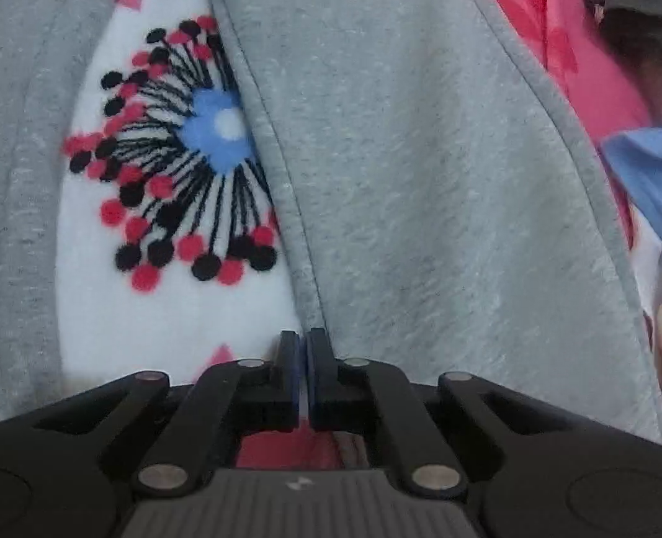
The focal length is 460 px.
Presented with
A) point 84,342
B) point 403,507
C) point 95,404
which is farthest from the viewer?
point 84,342

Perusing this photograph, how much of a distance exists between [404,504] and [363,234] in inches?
4.63

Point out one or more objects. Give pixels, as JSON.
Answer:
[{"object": "leg", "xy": [384, 128]}]

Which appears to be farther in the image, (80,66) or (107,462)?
(80,66)

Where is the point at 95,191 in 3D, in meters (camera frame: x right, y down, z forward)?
(-0.095, -0.032, 0.168)

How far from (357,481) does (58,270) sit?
0.148 m

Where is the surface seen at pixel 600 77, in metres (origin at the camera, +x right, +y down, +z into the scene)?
(0.212, -0.147, 0.295)

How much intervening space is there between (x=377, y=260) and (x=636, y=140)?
189 mm

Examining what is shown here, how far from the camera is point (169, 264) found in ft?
0.543

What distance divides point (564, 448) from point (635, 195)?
0.718 ft

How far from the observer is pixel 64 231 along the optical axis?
0.529 feet

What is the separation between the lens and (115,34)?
7.51 inches

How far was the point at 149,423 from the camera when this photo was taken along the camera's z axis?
0.079 m

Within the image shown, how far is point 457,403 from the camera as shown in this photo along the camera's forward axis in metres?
0.086

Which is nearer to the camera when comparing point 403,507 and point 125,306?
point 403,507

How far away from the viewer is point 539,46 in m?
0.289

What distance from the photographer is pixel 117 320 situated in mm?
157

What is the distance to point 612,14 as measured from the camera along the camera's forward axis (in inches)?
10.62
